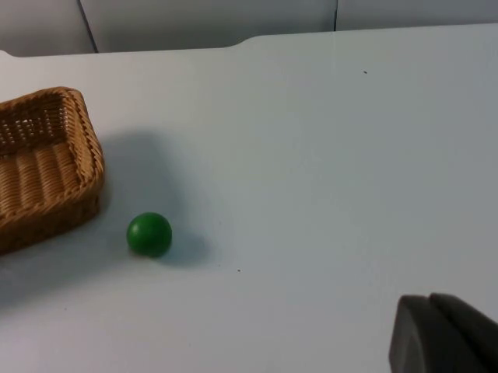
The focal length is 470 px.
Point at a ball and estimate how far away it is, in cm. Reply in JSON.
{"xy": [149, 234], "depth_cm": 45.6}
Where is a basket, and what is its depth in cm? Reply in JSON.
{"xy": [47, 163], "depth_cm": 57.2}
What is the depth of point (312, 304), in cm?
43.3
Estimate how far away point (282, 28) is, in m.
0.80
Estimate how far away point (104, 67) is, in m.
0.73
